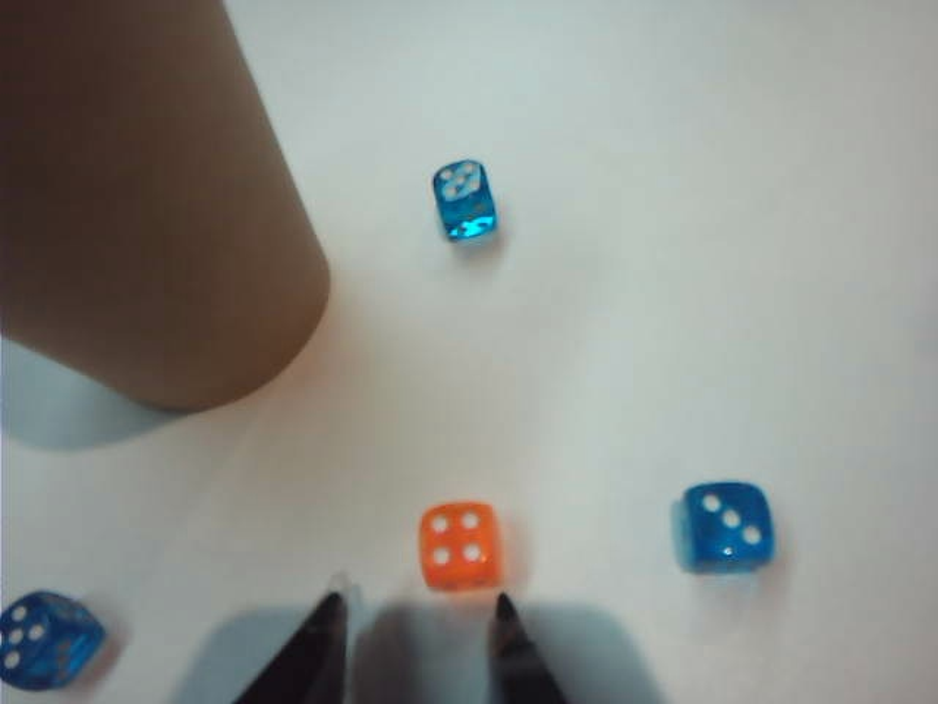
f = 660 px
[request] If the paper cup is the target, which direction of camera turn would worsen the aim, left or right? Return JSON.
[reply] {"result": "right"}
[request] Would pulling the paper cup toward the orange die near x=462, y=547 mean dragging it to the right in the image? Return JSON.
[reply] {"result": "yes"}
